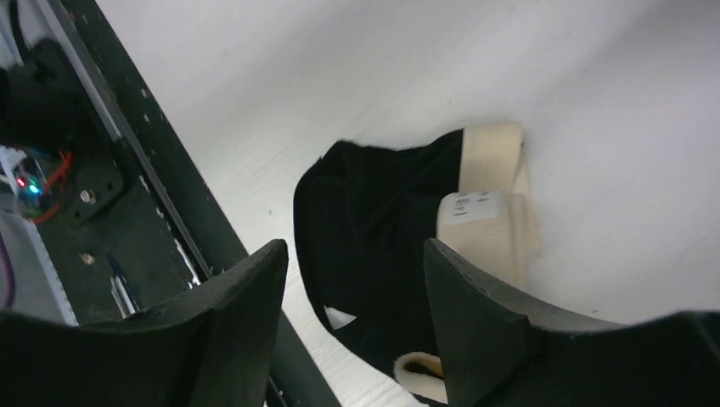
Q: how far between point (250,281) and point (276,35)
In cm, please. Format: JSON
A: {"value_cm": 26.8}
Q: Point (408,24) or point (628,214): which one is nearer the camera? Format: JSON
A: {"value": "point (628,214)"}
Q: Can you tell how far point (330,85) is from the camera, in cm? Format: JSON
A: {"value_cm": 28.8}
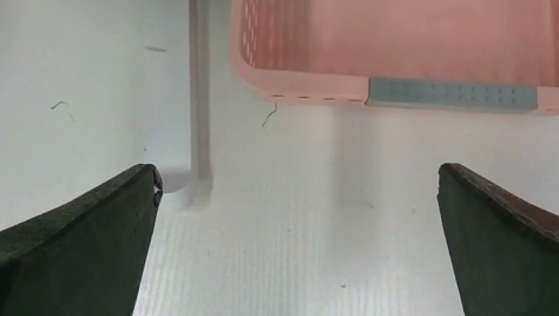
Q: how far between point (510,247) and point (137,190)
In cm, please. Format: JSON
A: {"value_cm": 8.8}
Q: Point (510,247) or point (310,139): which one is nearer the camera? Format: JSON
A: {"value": "point (510,247)"}
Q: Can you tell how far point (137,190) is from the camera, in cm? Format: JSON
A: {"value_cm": 13.3}
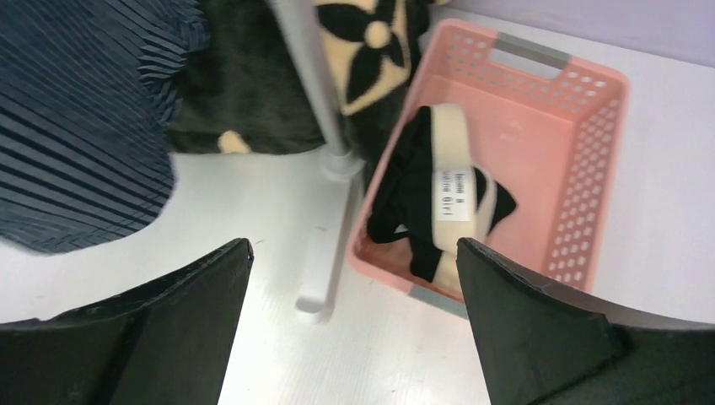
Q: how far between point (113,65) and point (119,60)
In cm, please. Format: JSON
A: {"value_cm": 0.8}
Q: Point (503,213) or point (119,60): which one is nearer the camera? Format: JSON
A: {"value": "point (119,60)"}
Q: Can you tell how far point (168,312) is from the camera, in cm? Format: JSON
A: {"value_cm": 8.4}
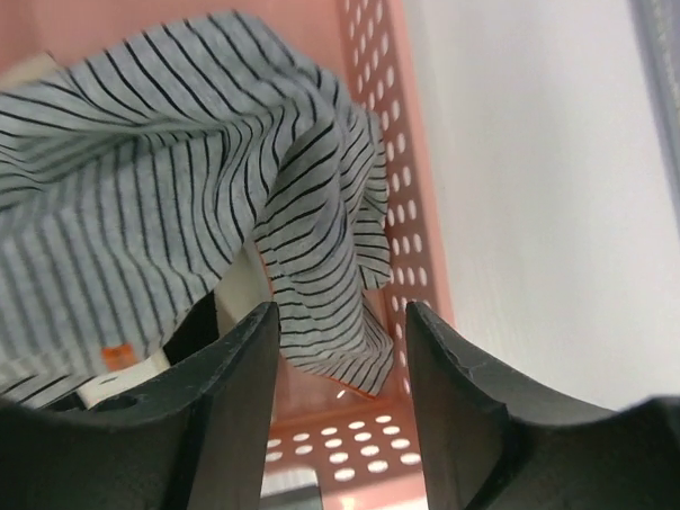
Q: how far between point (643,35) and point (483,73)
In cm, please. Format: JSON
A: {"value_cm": 13.4}
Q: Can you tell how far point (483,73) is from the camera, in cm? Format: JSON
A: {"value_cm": 29.2}
